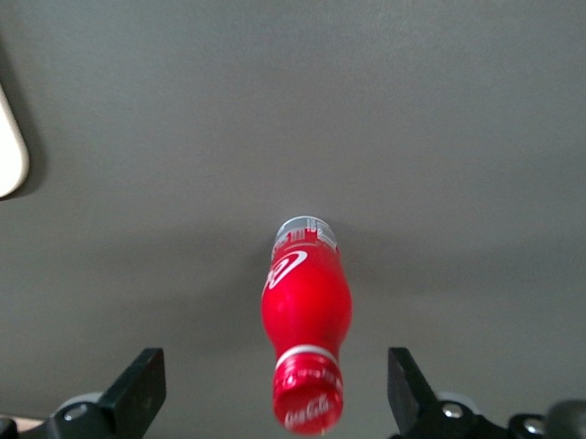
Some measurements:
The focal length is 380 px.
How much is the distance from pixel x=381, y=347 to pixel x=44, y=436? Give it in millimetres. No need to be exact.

274 mm

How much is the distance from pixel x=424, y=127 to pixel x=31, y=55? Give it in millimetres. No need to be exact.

285 mm

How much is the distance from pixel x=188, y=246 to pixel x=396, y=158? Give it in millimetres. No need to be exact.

175 mm

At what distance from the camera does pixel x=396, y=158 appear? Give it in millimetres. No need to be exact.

282 mm

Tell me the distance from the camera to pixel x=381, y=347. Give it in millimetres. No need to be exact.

322 mm

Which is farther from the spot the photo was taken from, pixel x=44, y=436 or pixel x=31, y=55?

pixel x=31, y=55

